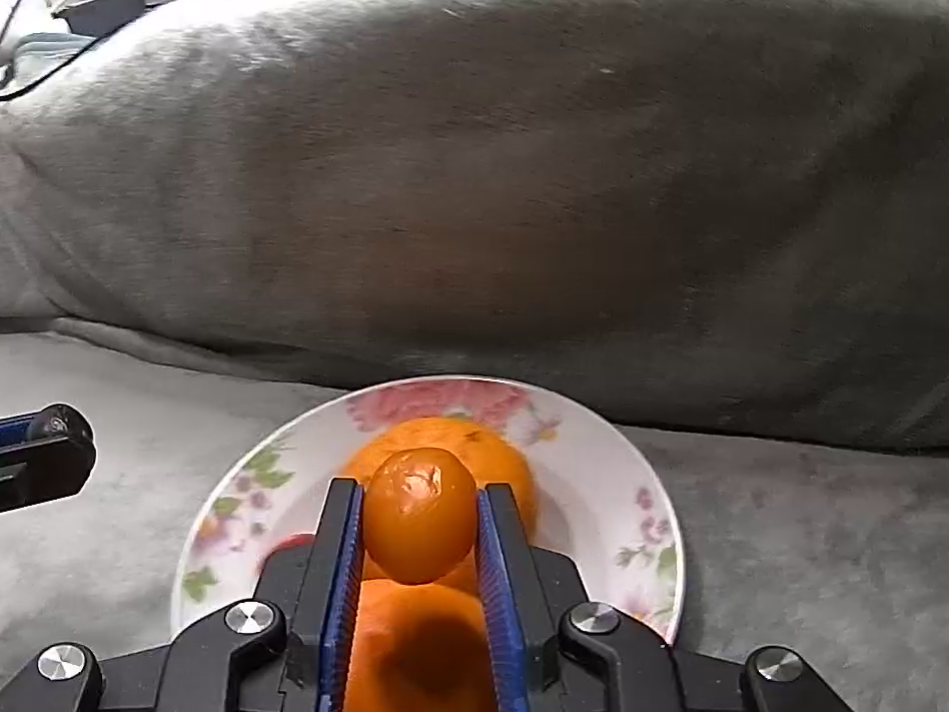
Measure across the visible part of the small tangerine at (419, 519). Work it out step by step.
Actual size ≈ 2.7 cm
Edges: (419, 448), (419, 585)
Size in pixels = 585 - 448 = 137 px
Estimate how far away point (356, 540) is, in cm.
10.4
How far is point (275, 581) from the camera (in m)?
0.091
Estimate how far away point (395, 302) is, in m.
0.267
